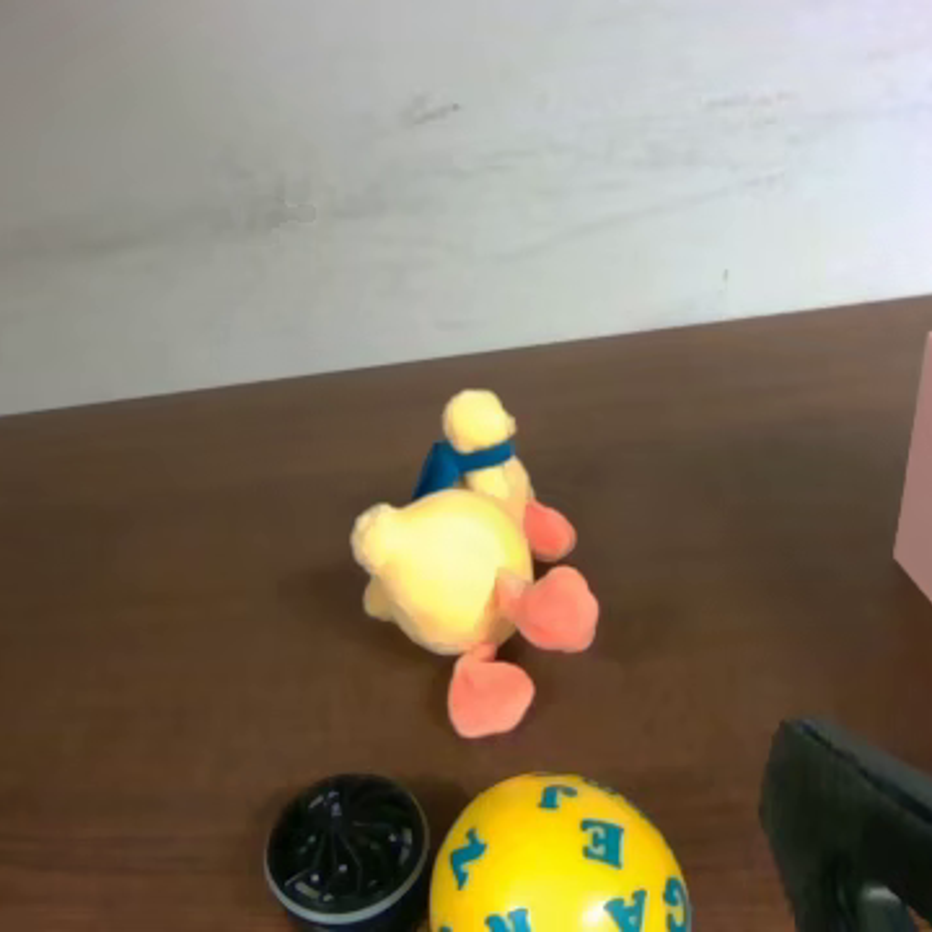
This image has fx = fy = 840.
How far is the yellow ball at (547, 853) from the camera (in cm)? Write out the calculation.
Actual size ≈ 6.0 cm
Endpoints: (438, 853), (671, 853)
Size in pixels = 671 - 438 = 233 px
Depth = focal length × actual size / size in pixels = 840 × 6.0 / 233 = 21.6 cm
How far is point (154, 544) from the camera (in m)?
0.479
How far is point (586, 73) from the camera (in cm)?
52.9
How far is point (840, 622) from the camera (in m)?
0.329
